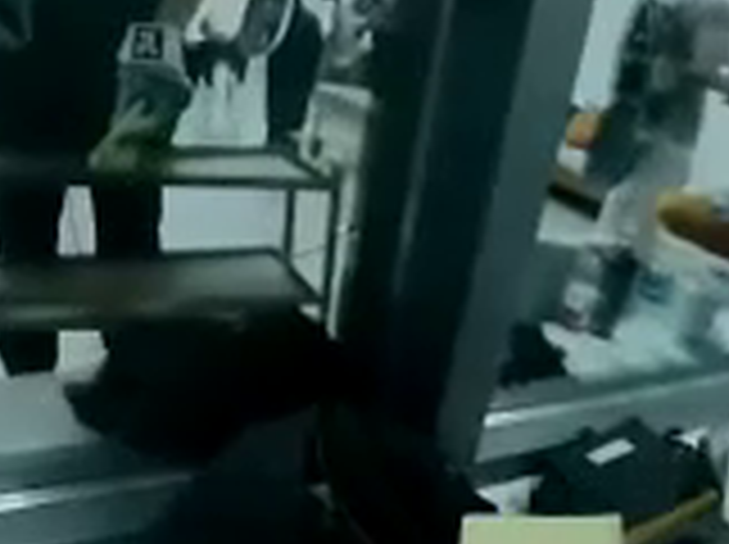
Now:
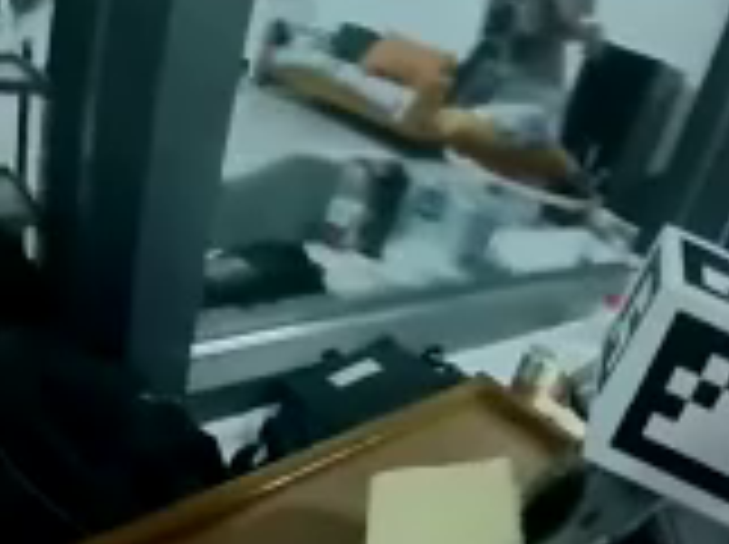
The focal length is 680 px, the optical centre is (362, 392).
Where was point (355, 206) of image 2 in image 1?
[589, 290]
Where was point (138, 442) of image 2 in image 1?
[441, 508]
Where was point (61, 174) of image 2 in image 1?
[373, 267]
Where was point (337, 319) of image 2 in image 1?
[585, 400]
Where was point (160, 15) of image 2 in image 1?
[490, 154]
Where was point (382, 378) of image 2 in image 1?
[633, 458]
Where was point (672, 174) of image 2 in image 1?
out of view
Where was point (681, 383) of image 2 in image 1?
moved
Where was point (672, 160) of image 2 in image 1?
out of view
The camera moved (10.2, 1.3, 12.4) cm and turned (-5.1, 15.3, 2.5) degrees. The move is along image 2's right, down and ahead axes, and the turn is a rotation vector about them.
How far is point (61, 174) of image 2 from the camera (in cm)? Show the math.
Match in image 1: (373, 267)
Lens distortion: too large to triangulate
Estimated depth ≈ 66.4 cm
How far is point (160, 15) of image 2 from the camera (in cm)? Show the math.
Match in image 1: (490, 154)
Lens distortion: too large to triangulate
Estimated depth ≈ 48.0 cm
